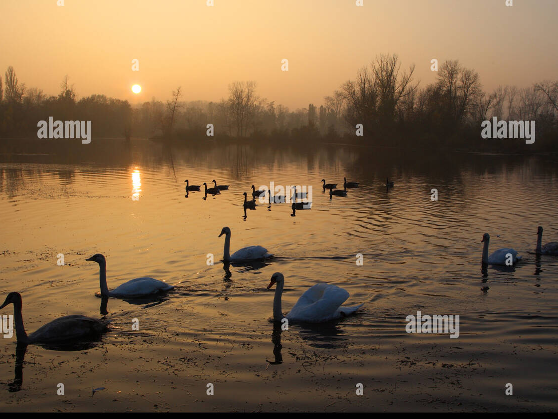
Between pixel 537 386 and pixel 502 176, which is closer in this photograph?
pixel 537 386

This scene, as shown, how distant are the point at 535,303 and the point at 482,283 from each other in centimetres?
141

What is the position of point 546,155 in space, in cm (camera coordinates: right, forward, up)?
(3478, 6337, 702)

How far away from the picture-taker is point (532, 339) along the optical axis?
25.2 ft

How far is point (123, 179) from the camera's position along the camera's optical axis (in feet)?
105

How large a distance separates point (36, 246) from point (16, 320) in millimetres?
6753

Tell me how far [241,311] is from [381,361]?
10.00ft

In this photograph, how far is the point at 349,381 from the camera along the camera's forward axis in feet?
21.0

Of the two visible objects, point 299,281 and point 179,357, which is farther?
point 299,281

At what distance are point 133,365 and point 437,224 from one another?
13129 millimetres

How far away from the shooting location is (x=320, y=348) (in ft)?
24.5

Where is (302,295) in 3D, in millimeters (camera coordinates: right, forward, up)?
(432, 8913, -1559)

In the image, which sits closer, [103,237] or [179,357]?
[179,357]

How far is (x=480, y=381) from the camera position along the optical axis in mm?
6336

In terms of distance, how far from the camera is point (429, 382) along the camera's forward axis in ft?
20.7

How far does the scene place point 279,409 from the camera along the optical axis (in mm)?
5724

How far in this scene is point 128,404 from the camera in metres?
5.88

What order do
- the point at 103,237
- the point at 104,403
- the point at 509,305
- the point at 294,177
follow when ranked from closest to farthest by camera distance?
the point at 104,403 < the point at 509,305 < the point at 103,237 < the point at 294,177

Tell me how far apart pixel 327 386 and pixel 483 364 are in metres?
2.32

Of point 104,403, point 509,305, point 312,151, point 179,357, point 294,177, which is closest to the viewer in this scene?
point 104,403

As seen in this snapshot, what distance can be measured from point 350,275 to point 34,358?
6674mm

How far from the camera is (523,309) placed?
9.03 m

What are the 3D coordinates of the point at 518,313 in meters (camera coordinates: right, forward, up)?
(4.36, 8.85, -1.88)
